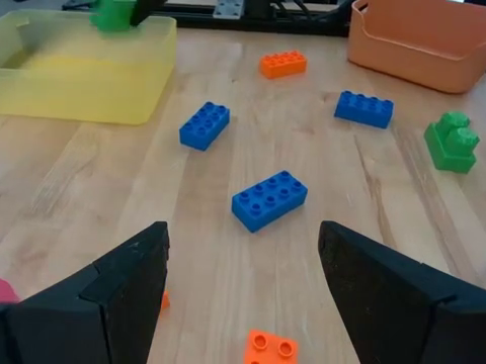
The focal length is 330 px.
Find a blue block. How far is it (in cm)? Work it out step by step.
Pixel: (267, 200)
Endpoints: (238, 217), (299, 181)
Span in pixels = √((299 - 238)² + (217 - 181)²) = 71 px
Actual span ≈ 6.6 cm
Depth = focal length × actual span / span in pixels = 330 × 6.6 / 71 = 30.7 cm
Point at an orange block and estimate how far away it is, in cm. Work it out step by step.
Pixel: (272, 349)
Endpoints: (246, 346), (297, 346)
Span in pixels = 297 - 246 = 51 px
Actual span ≈ 3.1 cm
Depth = focal length × actual span / span in pixels = 330 × 3.1 / 51 = 20.1 cm
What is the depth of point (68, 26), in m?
0.49
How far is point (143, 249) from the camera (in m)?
0.09
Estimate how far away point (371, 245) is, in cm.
8.5
